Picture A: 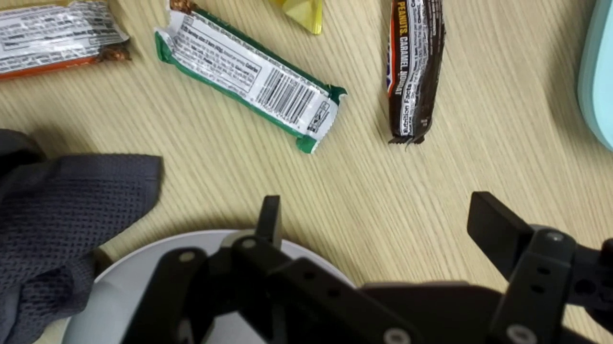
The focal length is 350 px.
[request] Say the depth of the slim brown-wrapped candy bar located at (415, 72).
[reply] 22.7 cm.
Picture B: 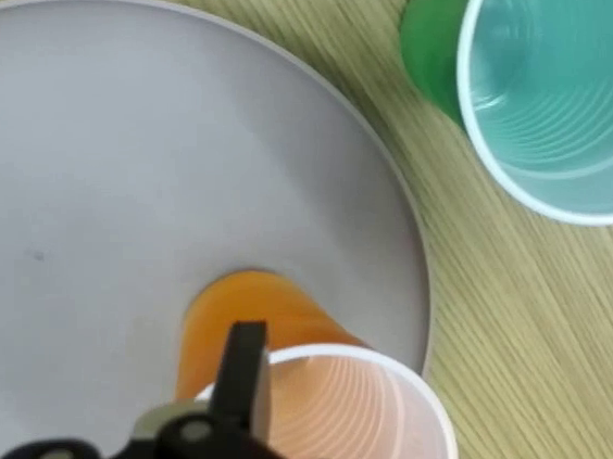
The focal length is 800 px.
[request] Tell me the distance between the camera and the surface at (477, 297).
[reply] 35.6 cm.
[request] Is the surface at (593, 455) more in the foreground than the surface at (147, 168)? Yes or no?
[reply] No.
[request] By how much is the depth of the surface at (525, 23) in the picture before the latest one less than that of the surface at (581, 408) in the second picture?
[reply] 13.3 cm.
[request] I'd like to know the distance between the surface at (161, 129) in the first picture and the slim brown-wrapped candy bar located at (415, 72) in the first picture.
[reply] 18.0 cm.
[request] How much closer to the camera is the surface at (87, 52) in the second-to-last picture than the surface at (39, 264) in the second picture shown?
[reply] 10.8 cm.
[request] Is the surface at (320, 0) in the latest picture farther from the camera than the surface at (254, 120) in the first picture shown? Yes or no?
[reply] Yes.
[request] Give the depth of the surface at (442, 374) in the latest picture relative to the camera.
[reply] 36.5 cm.
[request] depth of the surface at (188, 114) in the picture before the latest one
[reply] 25.1 cm.
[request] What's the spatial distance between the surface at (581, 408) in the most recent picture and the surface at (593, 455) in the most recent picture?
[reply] 2.9 cm.
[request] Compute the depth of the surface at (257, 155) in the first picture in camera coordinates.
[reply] 26.0 cm.
